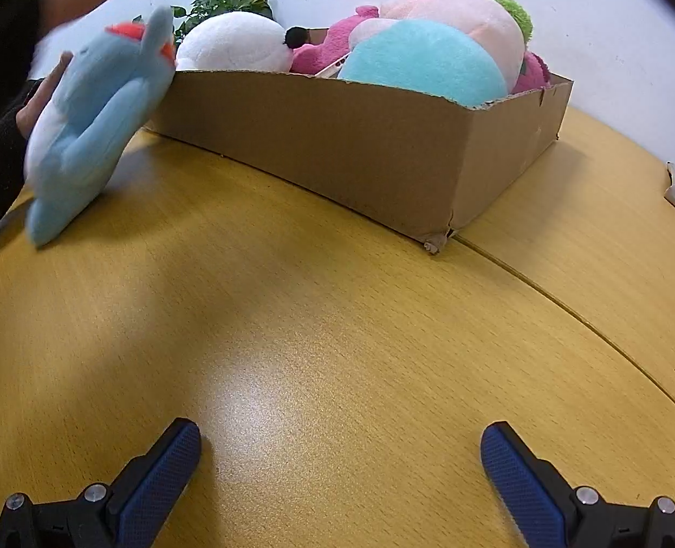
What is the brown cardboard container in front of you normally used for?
Storing or carrying things
Quick one: depth of pixel (123,421)?
10.8 cm
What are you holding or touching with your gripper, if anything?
Nothing
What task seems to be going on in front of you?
A person seems to be moving a plush toy into or out of a box of soft toys.
